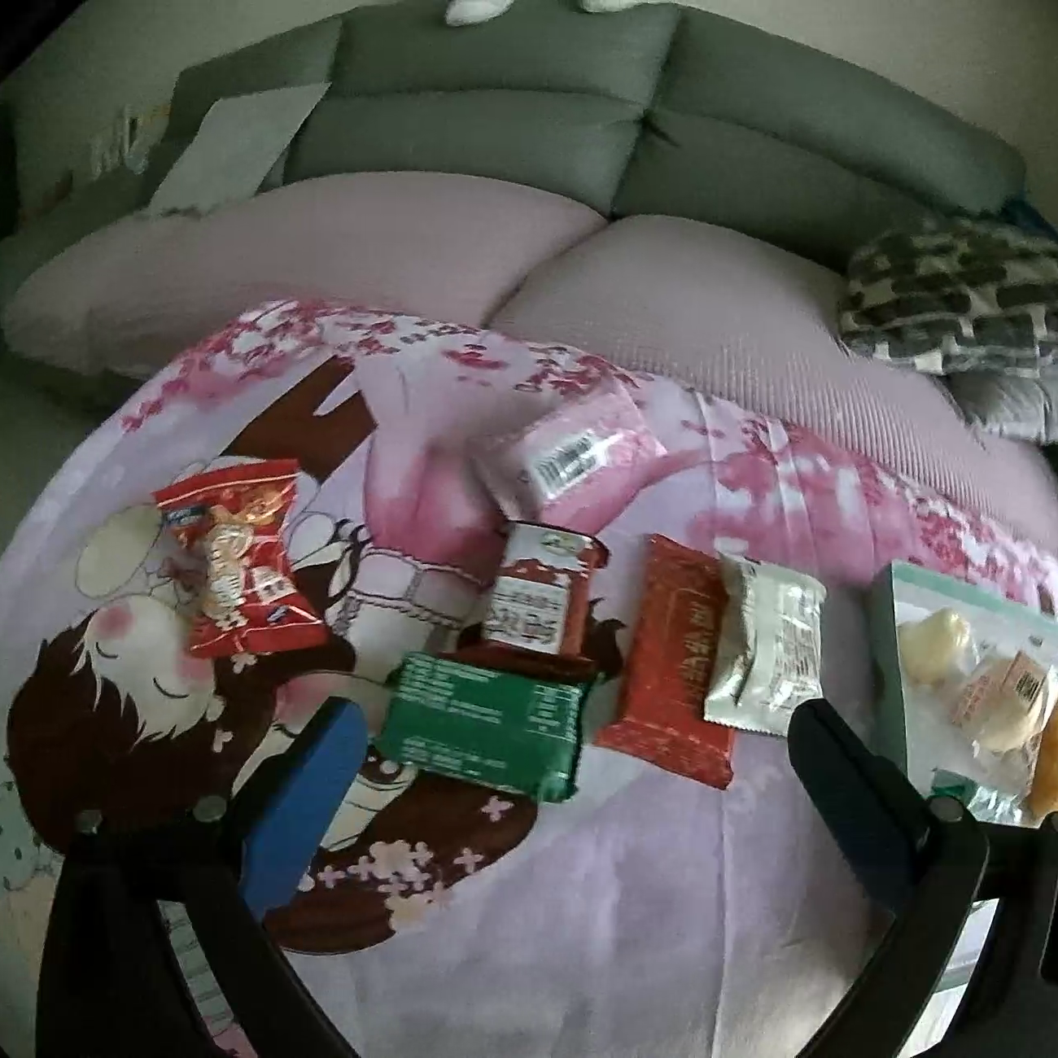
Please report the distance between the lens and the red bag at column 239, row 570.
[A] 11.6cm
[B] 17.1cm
B
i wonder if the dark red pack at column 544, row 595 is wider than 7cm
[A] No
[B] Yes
A
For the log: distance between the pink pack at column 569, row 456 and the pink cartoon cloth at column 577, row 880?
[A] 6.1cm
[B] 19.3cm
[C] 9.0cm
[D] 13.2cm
B
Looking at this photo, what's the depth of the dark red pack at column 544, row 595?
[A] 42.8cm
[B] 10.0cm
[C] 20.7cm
C
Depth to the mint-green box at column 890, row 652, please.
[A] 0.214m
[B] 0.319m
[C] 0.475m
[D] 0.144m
A
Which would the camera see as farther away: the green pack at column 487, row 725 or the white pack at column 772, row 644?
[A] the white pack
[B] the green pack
A
